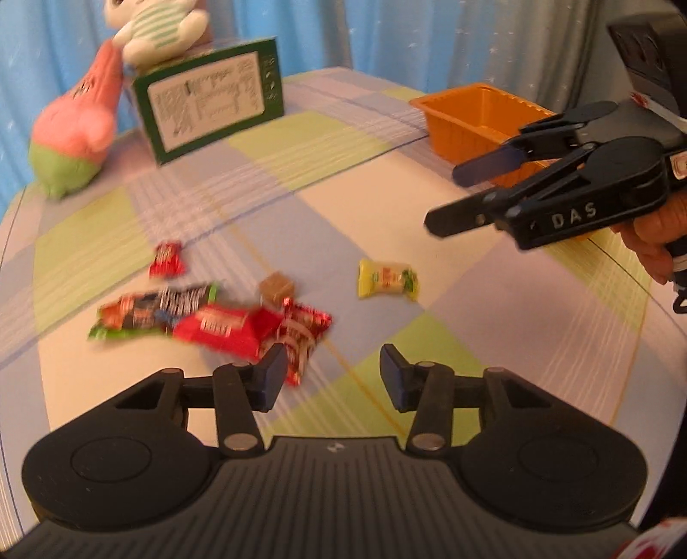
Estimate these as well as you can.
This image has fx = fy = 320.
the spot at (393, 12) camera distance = 64 cm
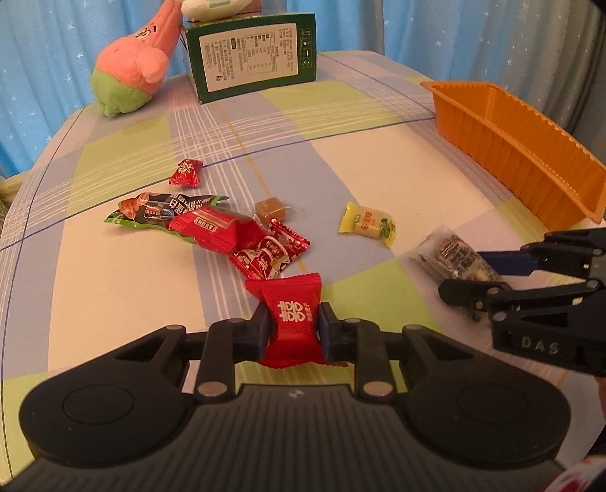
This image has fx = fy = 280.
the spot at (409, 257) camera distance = 21 cm
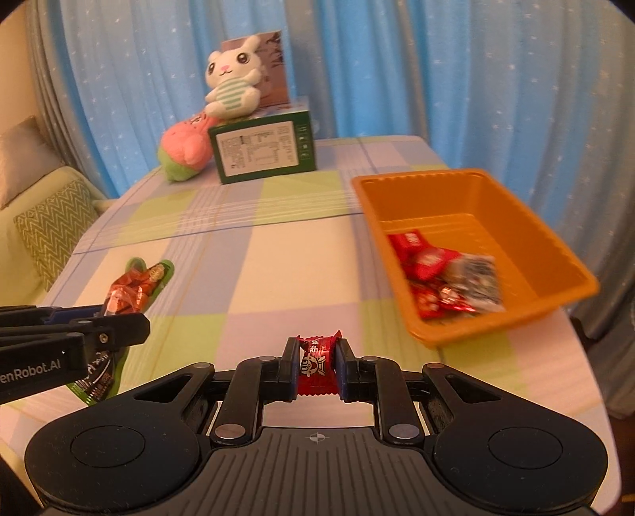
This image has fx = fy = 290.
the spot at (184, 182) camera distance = 65 cm
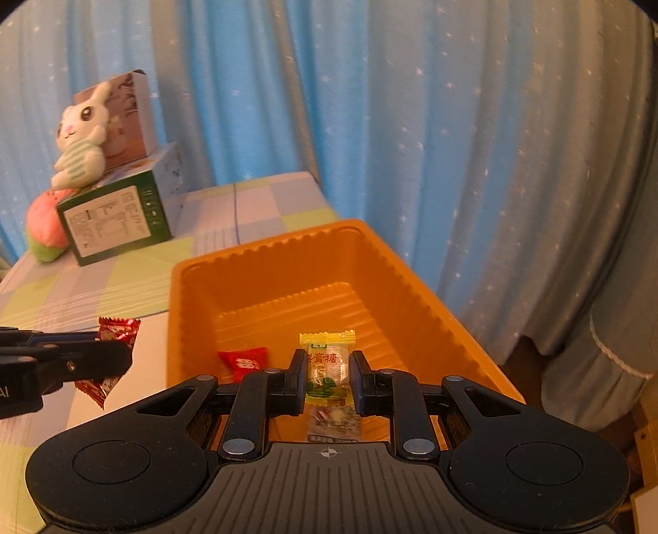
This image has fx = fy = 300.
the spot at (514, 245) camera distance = 84 cm
